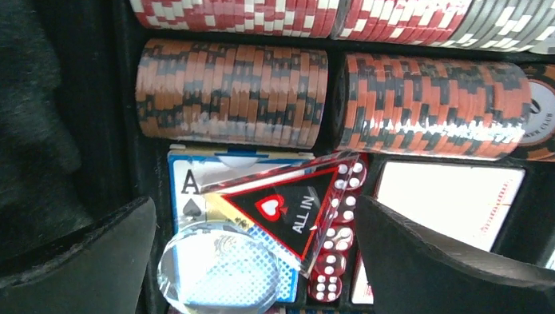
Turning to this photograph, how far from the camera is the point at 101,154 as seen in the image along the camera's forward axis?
13.6 centimetres

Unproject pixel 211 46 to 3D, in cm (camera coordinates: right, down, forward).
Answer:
(-2.5, -4.1, 12.7)

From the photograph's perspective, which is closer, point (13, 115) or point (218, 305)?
point (13, 115)

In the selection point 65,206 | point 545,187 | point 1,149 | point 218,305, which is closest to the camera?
point 1,149

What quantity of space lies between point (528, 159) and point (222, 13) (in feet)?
0.454

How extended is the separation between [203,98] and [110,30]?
0.135ft

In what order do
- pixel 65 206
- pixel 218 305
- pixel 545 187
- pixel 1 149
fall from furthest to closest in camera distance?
pixel 218 305 > pixel 545 187 > pixel 65 206 > pixel 1 149

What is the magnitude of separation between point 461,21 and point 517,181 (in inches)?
3.51

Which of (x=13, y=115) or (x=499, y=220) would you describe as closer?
(x=13, y=115)

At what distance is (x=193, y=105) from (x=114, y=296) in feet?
0.223

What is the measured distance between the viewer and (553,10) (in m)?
0.114

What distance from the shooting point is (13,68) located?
0.108 metres

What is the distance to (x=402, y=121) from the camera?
128 millimetres

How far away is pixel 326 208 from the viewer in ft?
0.536

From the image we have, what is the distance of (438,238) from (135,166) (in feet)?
0.366

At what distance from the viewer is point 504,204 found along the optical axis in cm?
16.9

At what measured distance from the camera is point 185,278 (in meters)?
0.175

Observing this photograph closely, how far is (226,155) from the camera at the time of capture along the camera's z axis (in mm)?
152

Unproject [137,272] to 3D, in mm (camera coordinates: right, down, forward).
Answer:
(-51, 42, 121)

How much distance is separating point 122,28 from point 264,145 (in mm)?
66

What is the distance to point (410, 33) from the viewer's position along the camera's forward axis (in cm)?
12.1

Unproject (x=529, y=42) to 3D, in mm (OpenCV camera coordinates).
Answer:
(87, -39, 123)

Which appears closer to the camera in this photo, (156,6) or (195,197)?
(156,6)
